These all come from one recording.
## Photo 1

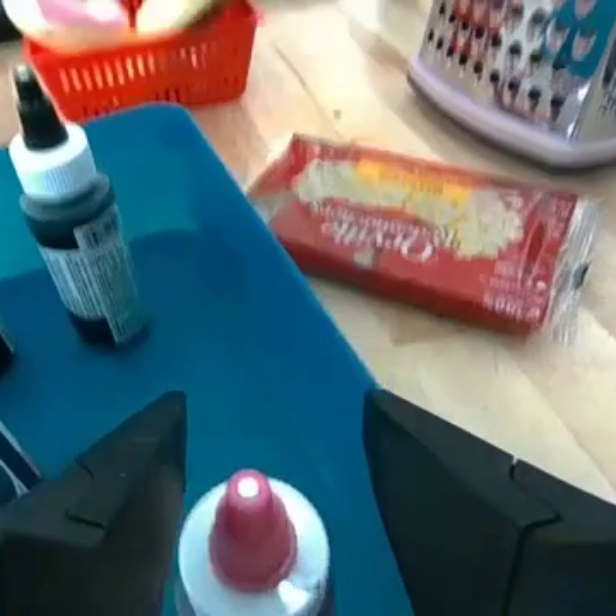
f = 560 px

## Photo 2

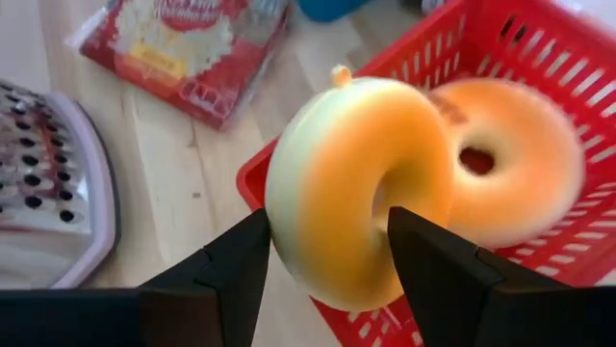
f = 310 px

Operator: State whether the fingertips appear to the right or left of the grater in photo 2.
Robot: right
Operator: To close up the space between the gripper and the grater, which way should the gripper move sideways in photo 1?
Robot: right
